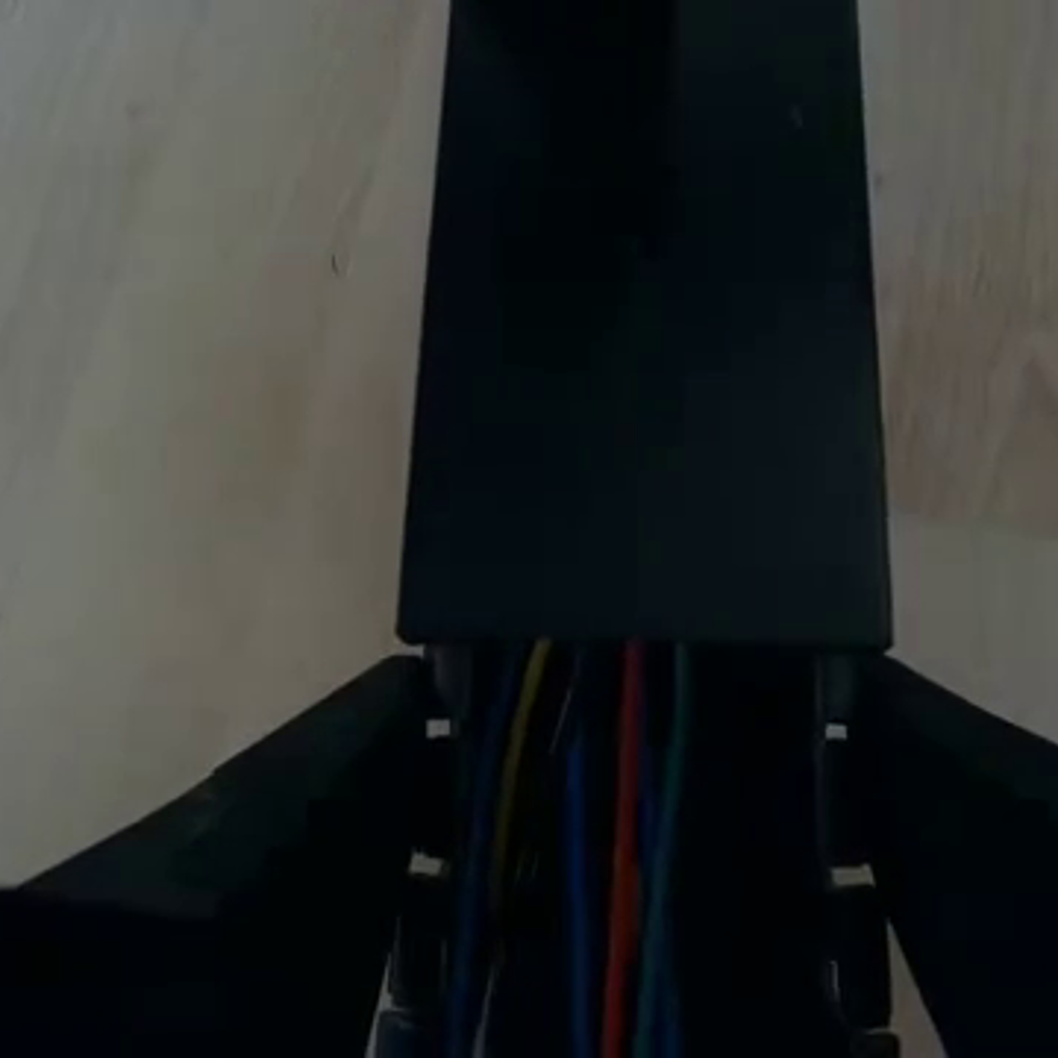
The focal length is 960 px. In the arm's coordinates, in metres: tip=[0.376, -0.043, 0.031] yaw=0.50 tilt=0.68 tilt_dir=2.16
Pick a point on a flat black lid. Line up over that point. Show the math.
Flat black lid: pixel (650, 351)
Going straight down, the gripper lands at: (638, 704)
Gap right in the picture ≈ 0.003 m
Gap up in the picture ≈ 0.034 m
Picture right, in the arm's axes = (cos(yaw), sin(yaw)) = (cos(0.50), sin(0.50)) = (0.878, 0.479)
Picture up, in the arm's axes = (-sin(yaw), cos(yaw)) = (-0.479, 0.878)
Move = gap right × picture right + gap up × picture up = 0.003 × (0.878, 0.479) + 0.034 × (-0.479, 0.878) = (-0.014, 0.031) m
New position = tip + move = (0.376, -0.043) + (-0.014, 0.031) = (0.362, -0.012) m
Distance to move = √((-0.014)² + 0.031²) = 0.034 m
Lined up already (within 0.02 m)? 0.034 ≥ 0.02, so no
